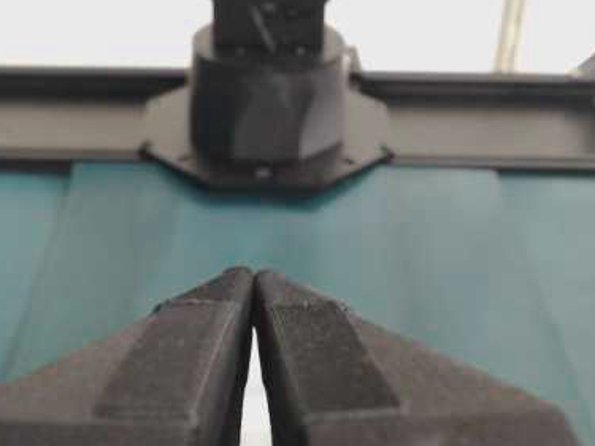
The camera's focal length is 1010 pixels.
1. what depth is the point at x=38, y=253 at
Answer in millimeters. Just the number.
663
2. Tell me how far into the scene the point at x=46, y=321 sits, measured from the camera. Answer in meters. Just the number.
0.592
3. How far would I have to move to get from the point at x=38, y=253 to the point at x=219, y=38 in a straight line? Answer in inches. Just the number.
7.9
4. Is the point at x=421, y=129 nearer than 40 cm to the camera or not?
no
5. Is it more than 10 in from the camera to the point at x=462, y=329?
yes
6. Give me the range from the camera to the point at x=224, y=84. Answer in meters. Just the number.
0.727
